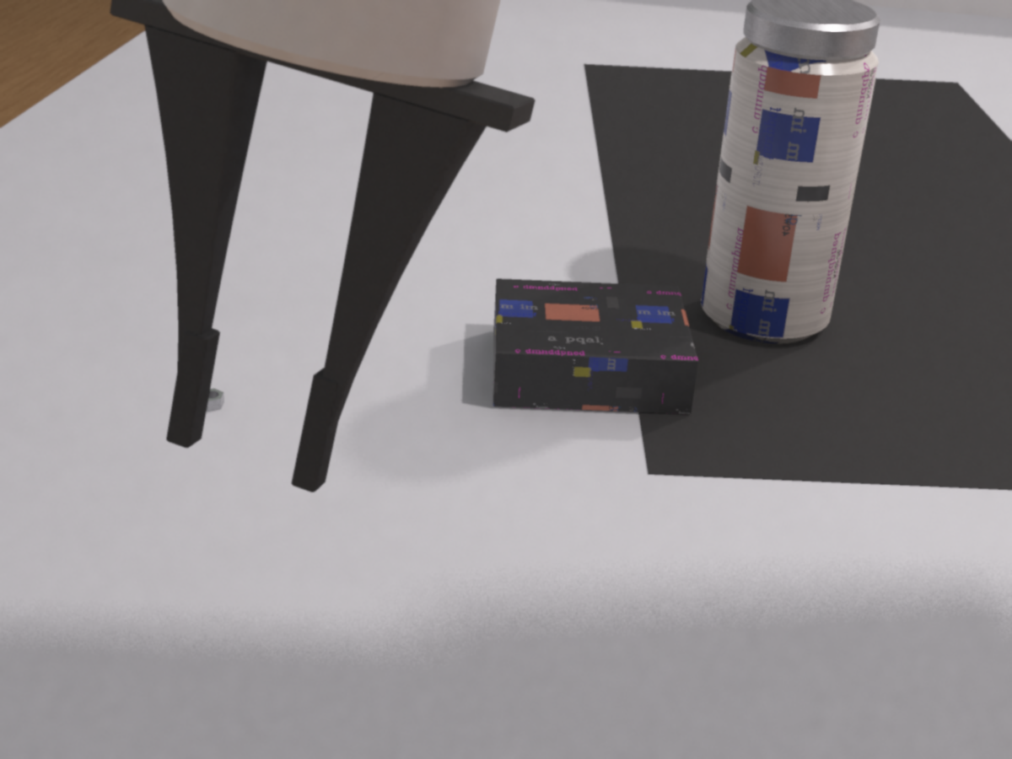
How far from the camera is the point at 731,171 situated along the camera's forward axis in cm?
61.8

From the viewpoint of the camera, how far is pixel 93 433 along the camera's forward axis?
552 millimetres

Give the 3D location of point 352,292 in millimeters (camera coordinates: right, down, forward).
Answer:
(-37, -21, 328)

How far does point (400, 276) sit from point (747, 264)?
32.7 centimetres

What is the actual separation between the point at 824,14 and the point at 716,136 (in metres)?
0.314

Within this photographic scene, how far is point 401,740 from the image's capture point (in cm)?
41.3

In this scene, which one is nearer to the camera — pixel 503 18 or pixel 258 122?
pixel 258 122

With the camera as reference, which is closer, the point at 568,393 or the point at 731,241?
the point at 568,393

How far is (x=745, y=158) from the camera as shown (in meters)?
0.607

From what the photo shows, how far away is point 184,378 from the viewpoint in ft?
1.141

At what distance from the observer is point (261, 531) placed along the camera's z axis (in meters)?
0.500

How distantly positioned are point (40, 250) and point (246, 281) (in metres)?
0.113

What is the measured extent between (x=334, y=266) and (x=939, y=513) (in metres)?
0.326

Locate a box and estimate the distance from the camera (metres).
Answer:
(592, 347), 0.577 metres

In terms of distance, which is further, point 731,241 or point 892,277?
point 892,277

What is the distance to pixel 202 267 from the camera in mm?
337

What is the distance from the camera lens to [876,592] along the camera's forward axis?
1.597ft

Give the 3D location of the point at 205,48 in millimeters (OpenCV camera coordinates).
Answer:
(-69, -76, 314)
